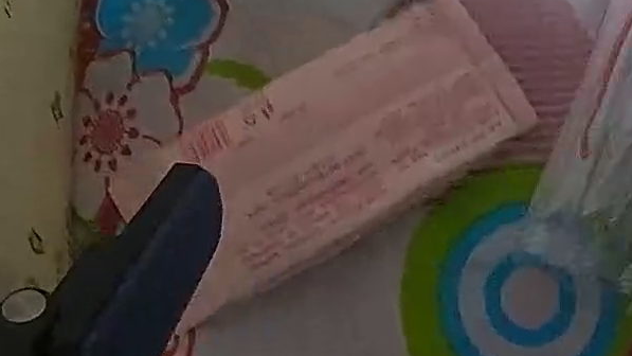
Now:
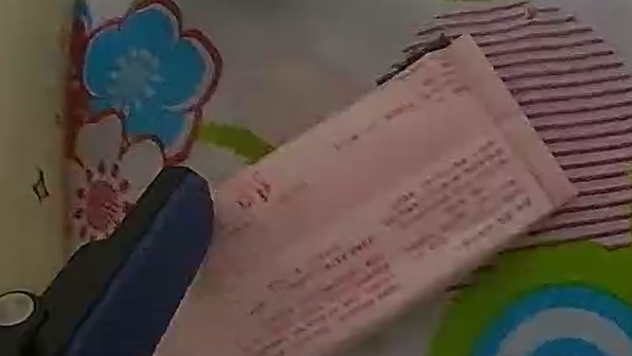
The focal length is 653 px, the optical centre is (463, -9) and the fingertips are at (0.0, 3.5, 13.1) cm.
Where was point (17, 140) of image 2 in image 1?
[41, 61]
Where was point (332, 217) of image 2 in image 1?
[328, 133]
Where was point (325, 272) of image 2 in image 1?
[319, 180]
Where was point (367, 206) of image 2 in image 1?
[359, 124]
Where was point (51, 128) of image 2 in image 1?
[66, 59]
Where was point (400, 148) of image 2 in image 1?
[390, 77]
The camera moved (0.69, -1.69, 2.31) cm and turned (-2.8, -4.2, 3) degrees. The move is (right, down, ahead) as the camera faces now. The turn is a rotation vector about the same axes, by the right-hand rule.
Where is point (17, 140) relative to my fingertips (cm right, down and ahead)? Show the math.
In image 1: (41, 61)
Lens distortion: too large to triangulate
Depth by eye: about 11.4 cm
Right of the camera: about -9.6 cm
Down from the camera: about 3.2 cm
From the fingertips = (right, down, depth) - fingertips = (-9.6, 3.2, 11.4) - (0.0, 3.5, 13.1) = (-9.6, -0.3, -1.7) cm
Would closing now pinch that exact spot? no
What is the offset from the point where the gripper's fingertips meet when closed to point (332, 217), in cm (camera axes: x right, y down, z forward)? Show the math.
In image 1: (328, 133)
Lens distortion: significant, but it mostly cancels in the depth
Corrected for the turn = (328, 133) rotated by (2.8, 4.2, -3) degrees = (385, 104)
Disparity in y = 104 - 217 = -113 px
Pixels from centre = 104 - (-9) = 113 px
Depth = (focal length * move down - pixels from centre * move ahead) / disparity = (653 * (-1.69) - 113 * 2.31) / (-113) = (-1103.57 - 261.03) / (-113) = -1364.6 / (-113) = 12.1 cm
Right of the camera: about -2.5 cm
Down from the camera: about 4.4 cm
From the fingertips = (right, down, depth) - fingertips = (-2.5, 4.4, 12.1) - (0.0, 3.5, 13.1) = (-2.5, 0.9, -1.0) cm
Would closing now pinch that exact spot? maybe
